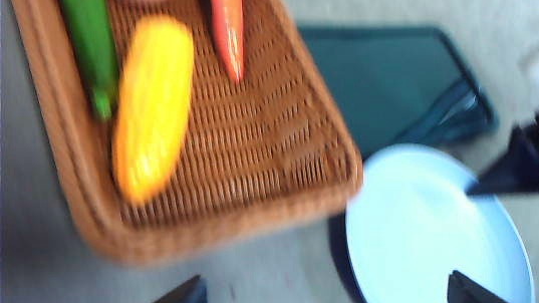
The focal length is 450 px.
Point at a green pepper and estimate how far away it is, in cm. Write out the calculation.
Location: (85, 19)
Opposite edges: (69, 33), (108, 22)
Apparent span = √((108 - 69)² + (33 - 22)²) = 41 px
Actual span ≈ 2.8 cm
Depth = focal length × actual span / apparent span = 450 × 2.8 / 41 = 30.7 cm
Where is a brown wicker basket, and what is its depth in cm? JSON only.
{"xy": [272, 166], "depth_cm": 38.1}
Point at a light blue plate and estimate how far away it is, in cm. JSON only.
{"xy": [432, 247], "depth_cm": 42.7}
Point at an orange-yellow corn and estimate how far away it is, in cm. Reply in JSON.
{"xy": [152, 105], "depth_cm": 30.1}
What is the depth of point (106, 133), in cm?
32.7
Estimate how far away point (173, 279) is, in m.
0.313
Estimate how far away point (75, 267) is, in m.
0.289
